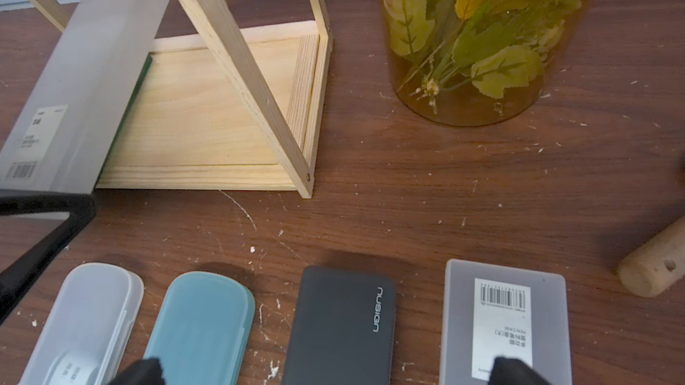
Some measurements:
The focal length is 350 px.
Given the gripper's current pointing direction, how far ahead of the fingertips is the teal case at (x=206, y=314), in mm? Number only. 143
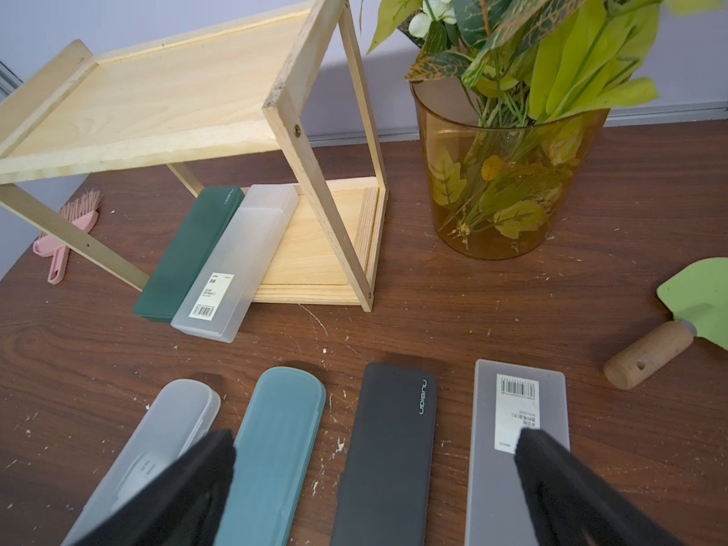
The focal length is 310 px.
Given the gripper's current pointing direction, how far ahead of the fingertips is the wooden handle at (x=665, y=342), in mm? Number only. 139
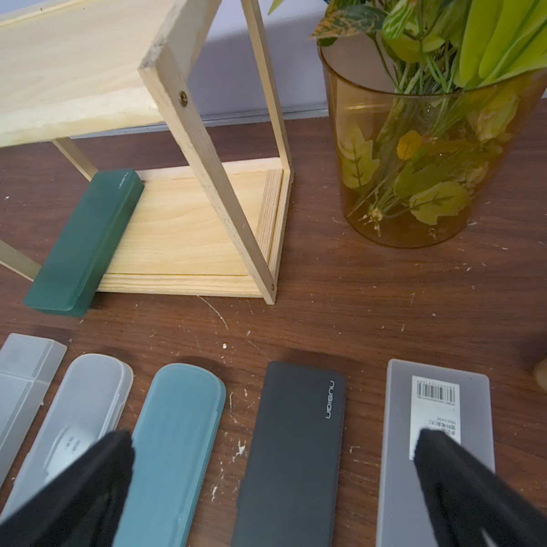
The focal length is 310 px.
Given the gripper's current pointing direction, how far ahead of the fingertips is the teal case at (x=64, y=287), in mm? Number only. 260
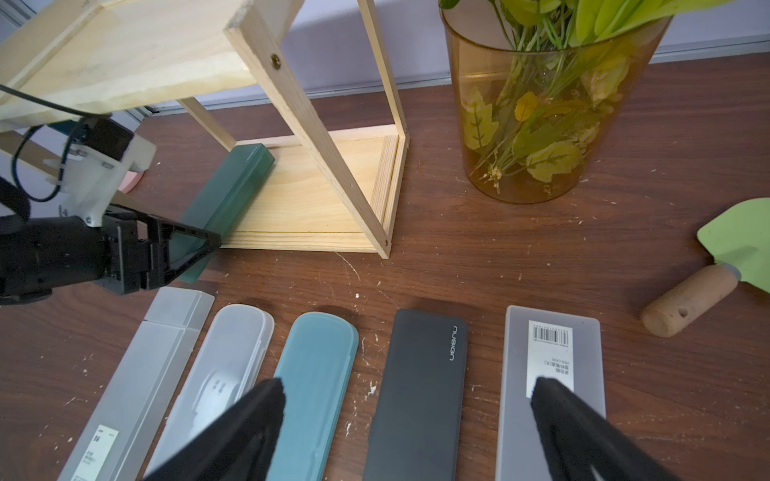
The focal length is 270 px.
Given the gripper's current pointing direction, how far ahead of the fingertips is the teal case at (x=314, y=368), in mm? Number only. 126
